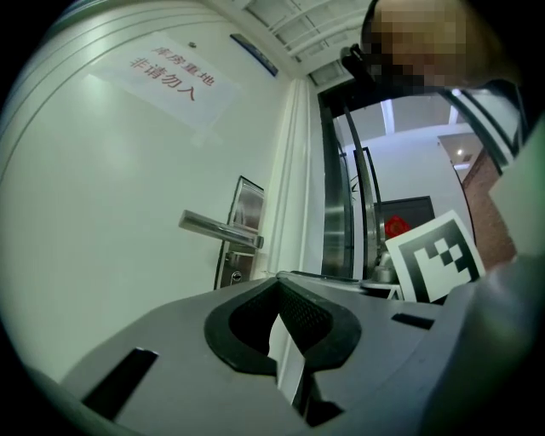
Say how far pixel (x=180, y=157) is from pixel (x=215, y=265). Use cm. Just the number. 18.7
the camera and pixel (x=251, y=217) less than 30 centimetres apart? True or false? true
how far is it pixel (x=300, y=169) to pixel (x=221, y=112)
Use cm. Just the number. 24.9
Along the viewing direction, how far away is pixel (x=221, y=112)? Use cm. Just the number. 22.5
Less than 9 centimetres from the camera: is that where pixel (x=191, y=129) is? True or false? false
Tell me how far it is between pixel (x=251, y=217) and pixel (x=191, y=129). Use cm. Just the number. 20.3
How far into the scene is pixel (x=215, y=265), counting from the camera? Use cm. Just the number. 20.2
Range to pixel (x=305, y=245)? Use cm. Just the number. 31.0
